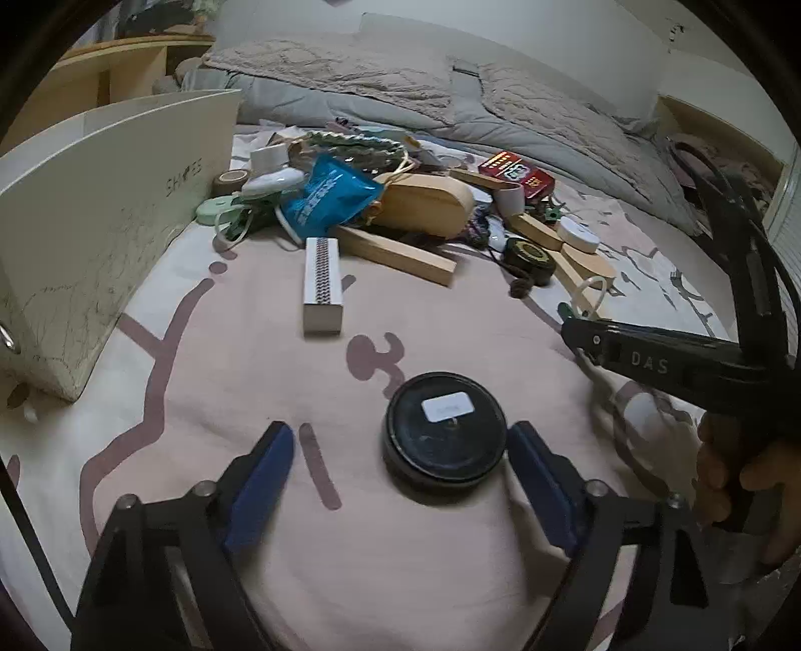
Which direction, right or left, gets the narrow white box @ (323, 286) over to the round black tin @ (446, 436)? right
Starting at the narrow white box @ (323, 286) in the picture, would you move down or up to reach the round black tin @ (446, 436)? down
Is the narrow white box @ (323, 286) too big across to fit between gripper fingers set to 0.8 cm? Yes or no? yes
